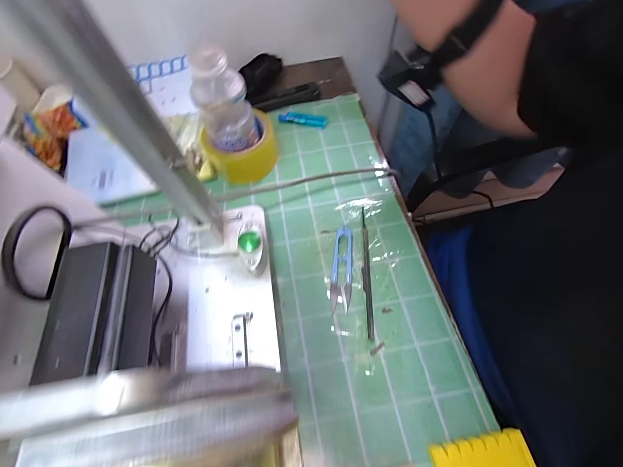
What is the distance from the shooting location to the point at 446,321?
0.989 ft

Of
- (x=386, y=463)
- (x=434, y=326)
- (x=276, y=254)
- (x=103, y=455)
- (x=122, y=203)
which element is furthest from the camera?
(x=122, y=203)

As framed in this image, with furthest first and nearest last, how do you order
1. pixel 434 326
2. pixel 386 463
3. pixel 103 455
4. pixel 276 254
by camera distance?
pixel 276 254
pixel 434 326
pixel 386 463
pixel 103 455

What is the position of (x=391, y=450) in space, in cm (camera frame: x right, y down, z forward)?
(7.1, 19.4, 24.9)

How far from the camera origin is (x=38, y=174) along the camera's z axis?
0.246m

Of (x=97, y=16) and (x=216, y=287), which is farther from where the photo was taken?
(x=97, y=16)

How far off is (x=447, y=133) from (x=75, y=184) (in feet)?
2.151

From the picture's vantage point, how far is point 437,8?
24.4 cm

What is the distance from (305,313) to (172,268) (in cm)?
16.3

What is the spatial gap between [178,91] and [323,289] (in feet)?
1.332

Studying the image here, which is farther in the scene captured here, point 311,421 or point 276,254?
point 276,254

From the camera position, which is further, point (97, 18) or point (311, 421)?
point (97, 18)

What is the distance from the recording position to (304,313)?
31.0 centimetres

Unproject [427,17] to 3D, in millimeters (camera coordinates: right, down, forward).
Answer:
(105, -195, 251)

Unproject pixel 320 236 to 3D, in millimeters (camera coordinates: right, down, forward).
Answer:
(12, 4, 352)

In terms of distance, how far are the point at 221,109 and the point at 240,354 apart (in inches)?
10.45

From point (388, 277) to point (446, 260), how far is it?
147 millimetres

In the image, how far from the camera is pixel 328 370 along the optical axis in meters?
0.284

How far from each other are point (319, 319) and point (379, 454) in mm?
128

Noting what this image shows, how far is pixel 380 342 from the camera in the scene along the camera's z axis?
0.962 feet

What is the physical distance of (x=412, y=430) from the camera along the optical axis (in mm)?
257

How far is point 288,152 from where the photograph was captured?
0.423m

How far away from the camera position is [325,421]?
26.2 centimetres
